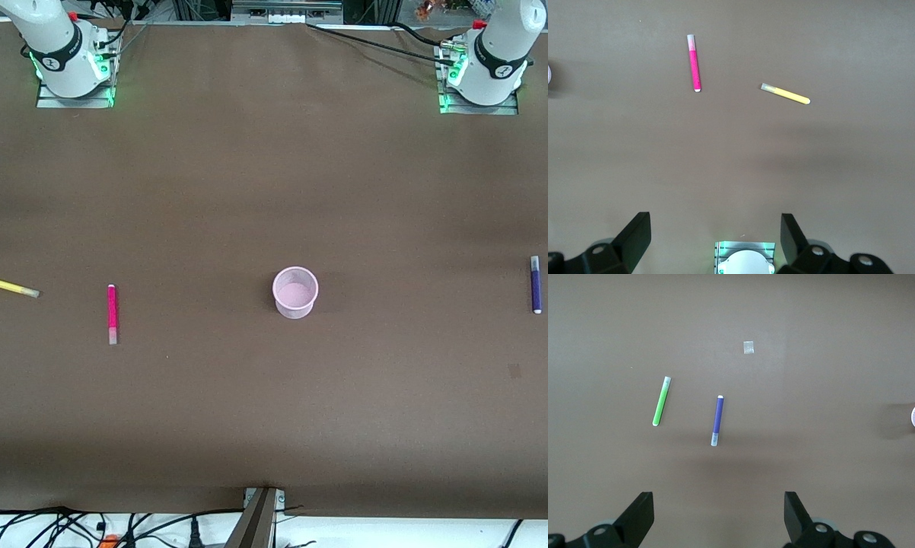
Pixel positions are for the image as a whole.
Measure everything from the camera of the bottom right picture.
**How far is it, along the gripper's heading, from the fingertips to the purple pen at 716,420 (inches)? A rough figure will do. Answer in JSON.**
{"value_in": 16}

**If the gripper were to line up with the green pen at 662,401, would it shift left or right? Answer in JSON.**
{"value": "left"}

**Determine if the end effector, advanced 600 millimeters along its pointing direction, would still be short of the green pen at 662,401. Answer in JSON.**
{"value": false}

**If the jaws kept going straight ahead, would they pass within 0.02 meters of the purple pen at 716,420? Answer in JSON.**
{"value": false}

